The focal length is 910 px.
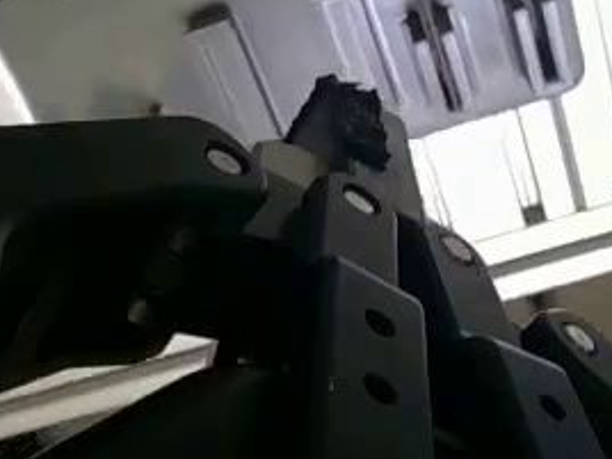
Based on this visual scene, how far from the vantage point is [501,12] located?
325mm

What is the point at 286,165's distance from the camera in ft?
0.424

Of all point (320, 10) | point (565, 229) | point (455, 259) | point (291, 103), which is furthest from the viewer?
point (565, 229)

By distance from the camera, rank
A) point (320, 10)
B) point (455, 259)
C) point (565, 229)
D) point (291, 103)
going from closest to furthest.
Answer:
point (455, 259) → point (320, 10) → point (291, 103) → point (565, 229)

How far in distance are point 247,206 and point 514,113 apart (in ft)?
0.888

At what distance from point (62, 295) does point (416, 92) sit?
0.851ft

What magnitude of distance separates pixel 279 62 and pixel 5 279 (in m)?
0.262

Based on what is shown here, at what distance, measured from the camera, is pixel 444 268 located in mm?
118

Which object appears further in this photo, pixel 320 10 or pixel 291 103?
pixel 291 103

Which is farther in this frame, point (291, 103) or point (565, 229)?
point (565, 229)

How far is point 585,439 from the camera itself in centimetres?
9.0

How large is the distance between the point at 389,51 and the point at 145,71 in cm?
9.3

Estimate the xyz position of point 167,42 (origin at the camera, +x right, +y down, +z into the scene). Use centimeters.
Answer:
(-5.1, -7.0, 33.4)

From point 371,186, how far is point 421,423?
0.049 m

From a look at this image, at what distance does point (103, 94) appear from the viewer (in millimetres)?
347

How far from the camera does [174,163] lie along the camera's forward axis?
10.4cm

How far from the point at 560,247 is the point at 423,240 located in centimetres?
29.0

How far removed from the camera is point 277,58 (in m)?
0.336

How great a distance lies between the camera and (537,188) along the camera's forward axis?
37.8 cm

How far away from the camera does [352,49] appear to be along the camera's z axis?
329mm

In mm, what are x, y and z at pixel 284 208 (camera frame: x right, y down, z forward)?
(-3, -3, 117)

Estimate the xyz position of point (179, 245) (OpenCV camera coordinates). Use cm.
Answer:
(-1.5, 0.2, 10.5)
